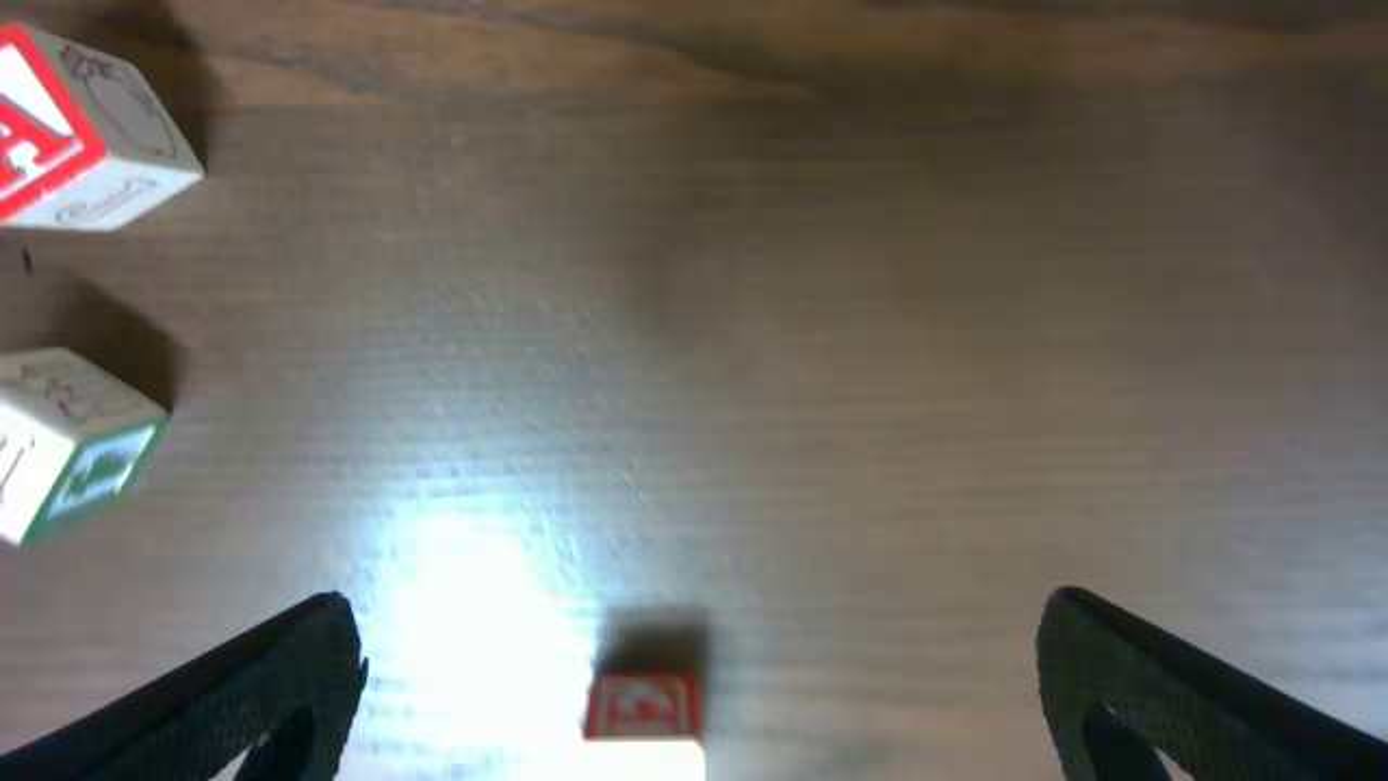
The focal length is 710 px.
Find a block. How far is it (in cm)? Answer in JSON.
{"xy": [98, 161], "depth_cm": 14.0}
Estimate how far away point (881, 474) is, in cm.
18.8
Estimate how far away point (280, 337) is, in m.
0.177
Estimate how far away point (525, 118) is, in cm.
17.0
